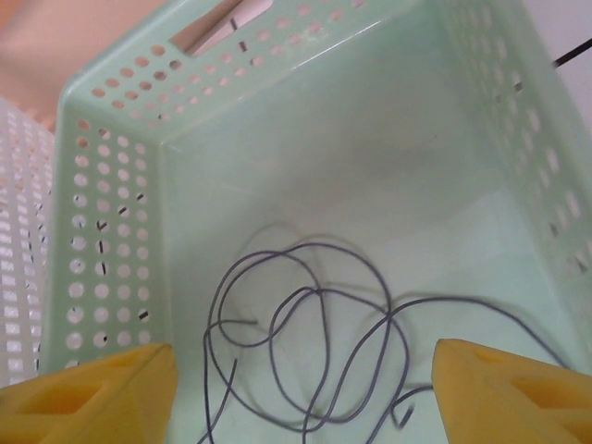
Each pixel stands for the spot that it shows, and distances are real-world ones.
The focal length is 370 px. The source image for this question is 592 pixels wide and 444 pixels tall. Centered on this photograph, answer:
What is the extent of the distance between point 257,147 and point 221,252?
77 mm

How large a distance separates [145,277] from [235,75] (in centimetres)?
15.5

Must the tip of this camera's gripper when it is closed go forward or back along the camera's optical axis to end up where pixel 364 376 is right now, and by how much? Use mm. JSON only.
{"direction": "forward", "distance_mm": 94}

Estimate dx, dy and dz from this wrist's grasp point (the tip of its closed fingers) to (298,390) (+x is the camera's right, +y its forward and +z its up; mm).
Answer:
(-1, 111, -58)

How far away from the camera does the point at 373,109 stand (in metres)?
0.217

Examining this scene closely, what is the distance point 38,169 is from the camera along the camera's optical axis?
11.51 inches

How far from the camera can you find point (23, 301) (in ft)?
0.697

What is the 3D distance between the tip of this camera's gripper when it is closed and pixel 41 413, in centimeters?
5.5

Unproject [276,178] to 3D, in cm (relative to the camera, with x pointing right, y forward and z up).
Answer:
(-1.3, 24.3, 3.1)

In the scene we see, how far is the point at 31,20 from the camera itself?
0.966ft

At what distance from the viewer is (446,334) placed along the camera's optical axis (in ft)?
0.566

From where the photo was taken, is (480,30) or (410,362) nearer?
(480,30)

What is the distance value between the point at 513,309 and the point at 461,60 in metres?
0.131

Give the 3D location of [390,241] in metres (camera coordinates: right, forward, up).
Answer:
(0.051, 0.195, -0.009)

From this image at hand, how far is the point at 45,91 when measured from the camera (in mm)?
347

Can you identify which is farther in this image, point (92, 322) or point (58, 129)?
point (58, 129)

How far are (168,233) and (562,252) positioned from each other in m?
0.247

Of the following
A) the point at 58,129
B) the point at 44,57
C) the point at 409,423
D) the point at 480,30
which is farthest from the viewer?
the point at 44,57

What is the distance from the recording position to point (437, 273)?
0.180 meters

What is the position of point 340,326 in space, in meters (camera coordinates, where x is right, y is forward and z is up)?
(0.025, 0.199, -0.055)

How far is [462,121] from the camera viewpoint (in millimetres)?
189

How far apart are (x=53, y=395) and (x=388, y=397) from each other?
15.3 centimetres

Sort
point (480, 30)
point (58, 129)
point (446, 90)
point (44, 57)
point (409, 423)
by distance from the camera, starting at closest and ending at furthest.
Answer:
point (480, 30) < point (409, 423) < point (446, 90) < point (58, 129) < point (44, 57)

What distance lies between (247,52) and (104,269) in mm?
169

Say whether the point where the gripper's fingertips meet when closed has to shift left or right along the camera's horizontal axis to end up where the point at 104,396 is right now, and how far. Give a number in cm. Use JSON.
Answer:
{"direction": "left", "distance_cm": 3.6}

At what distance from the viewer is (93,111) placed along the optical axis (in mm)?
260

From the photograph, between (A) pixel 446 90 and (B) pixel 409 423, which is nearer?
(B) pixel 409 423
